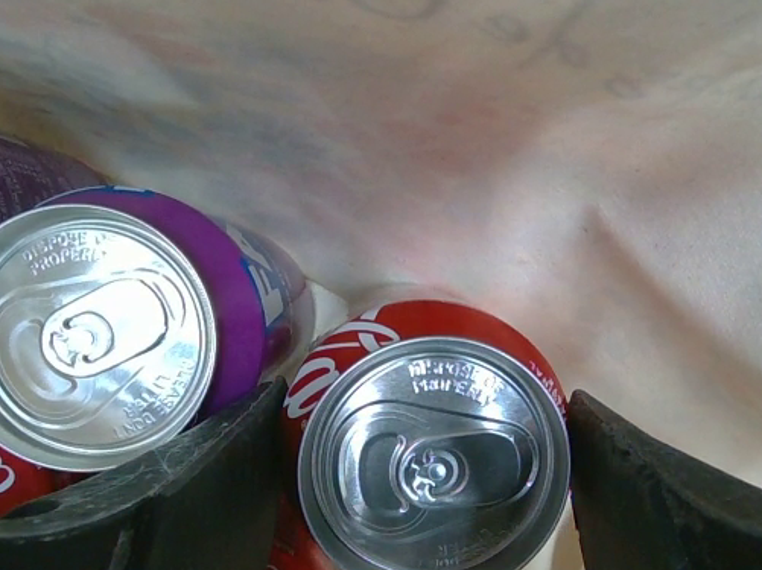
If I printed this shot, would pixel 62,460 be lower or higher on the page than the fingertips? lower
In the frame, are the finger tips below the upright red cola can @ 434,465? no
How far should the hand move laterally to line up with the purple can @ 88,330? 6.7 centimetres to the left
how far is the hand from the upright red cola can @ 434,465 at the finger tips 4.0 centimetres
